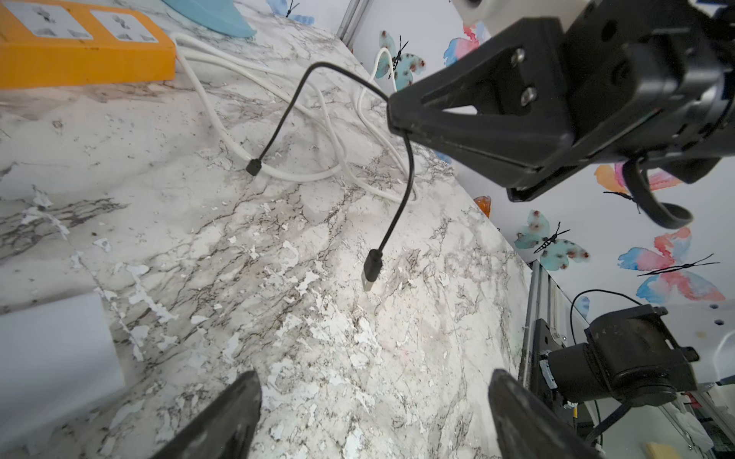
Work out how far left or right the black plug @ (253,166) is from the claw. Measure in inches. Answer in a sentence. Lining my fingers up with the black plug @ (253,166) takes a sideways move of 4.7 inches left.
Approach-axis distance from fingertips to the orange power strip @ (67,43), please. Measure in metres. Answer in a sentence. Projected onto the approach axis, the distance from the fingertips to the orange power strip @ (67,43) comes to 0.168 metres.
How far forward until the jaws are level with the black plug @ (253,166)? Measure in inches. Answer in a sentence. Along the tool axis, the black plug @ (253,166) sits beyond the tool tip by 7.8 inches.
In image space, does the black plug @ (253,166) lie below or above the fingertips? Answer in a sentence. In the photo, the black plug @ (253,166) is above the fingertips.
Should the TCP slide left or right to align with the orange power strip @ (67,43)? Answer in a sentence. From the hand's current position, the orange power strip @ (67,43) is to the left.
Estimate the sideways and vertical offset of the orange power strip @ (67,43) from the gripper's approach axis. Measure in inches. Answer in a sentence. The alignment correction needed for the orange power strip @ (67,43) in gripper coordinates is 8.8 inches left and 4.7 inches up.
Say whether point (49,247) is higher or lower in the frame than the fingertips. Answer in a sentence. Point (49,247) is higher in the frame.
